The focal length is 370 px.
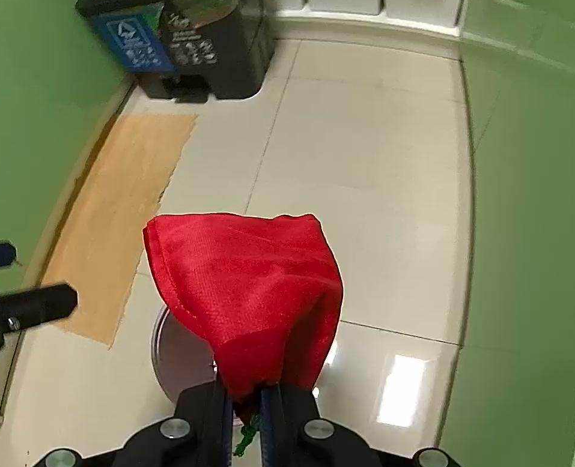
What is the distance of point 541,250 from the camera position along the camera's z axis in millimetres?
337

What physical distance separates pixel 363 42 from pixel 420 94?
0.246 m

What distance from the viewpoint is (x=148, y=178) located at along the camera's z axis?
840 mm

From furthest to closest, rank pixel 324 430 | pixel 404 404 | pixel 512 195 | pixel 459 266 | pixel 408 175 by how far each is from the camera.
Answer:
pixel 408 175, pixel 459 266, pixel 404 404, pixel 512 195, pixel 324 430

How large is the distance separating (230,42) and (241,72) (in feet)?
0.313

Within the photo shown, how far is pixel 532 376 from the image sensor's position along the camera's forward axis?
0.943 ft

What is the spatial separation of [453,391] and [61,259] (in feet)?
2.921

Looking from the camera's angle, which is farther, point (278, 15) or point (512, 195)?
point (278, 15)

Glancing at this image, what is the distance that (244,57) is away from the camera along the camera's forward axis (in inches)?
31.09

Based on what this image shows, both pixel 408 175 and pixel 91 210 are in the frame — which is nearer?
pixel 408 175

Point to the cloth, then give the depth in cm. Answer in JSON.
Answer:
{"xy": [247, 287], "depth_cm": 10.5}

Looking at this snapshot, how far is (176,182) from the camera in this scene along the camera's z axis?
82.2 centimetres

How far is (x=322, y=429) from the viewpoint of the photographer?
73 mm

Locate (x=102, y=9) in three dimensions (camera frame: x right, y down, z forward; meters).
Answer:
(-0.388, -0.516, 0.639)

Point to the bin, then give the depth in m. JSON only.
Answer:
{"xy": [176, 352], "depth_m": 0.503}

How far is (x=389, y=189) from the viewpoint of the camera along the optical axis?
74.6cm

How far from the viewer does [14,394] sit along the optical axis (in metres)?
0.647

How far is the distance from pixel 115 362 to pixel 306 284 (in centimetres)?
69.5

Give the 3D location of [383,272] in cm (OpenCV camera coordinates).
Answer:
(18.0, 7.1, 67.4)
